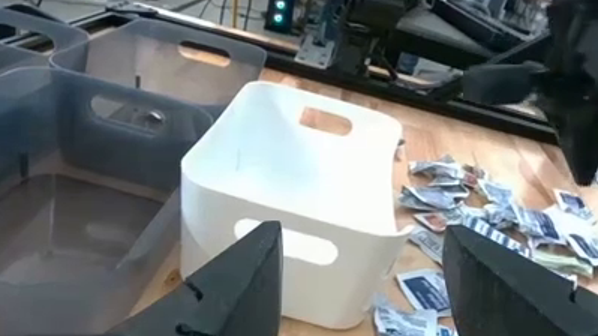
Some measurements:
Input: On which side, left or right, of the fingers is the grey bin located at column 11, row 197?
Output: Left
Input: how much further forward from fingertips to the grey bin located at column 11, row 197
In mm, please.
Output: 236 millimetres
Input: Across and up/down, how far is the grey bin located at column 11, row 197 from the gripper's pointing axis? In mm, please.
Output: Left by 248 millimetres and down by 96 millimetres
